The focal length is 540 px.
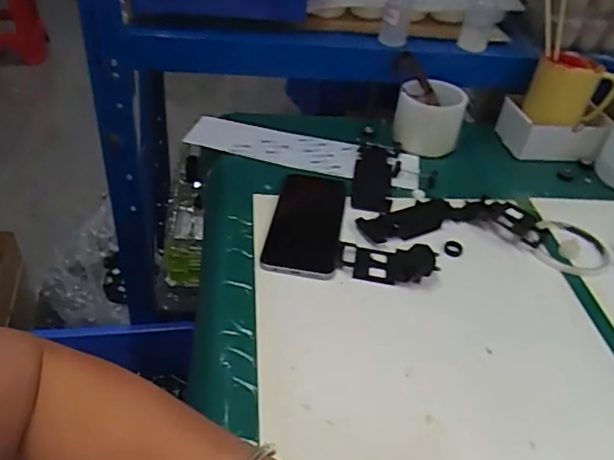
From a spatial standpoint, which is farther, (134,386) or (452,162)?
(452,162)

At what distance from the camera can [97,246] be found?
1.289 metres

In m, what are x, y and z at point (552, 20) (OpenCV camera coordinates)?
(0.324, -0.276, 0.712)

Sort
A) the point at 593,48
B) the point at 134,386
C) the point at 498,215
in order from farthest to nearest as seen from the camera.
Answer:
the point at 593,48 > the point at 498,215 > the point at 134,386

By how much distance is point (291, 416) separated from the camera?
41.3 centimetres

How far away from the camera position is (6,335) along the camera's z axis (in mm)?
329

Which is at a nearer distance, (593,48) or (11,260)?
(593,48)

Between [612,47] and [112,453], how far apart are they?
0.819 m

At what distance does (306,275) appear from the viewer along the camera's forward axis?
0.525m

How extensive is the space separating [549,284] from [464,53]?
1.162ft

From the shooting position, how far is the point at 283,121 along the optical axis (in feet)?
2.414

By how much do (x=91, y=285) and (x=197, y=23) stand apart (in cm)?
67.0

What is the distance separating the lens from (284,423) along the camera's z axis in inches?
16.14

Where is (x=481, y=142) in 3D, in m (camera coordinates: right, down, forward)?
(0.242, -0.122, 0.750)

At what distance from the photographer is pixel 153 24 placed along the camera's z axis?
68.5 cm

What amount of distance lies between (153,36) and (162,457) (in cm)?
54.8

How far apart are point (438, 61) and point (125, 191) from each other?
50.1 centimetres

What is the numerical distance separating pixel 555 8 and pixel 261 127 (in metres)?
0.421

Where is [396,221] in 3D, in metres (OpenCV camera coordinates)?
(0.099, -0.010, 0.597)

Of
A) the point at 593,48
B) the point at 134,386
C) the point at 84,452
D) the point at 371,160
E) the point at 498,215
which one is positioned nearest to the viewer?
the point at 84,452

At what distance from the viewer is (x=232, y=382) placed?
42.5 centimetres

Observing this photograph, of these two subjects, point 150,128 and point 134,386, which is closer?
point 134,386

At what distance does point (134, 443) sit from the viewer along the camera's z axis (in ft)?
1.026
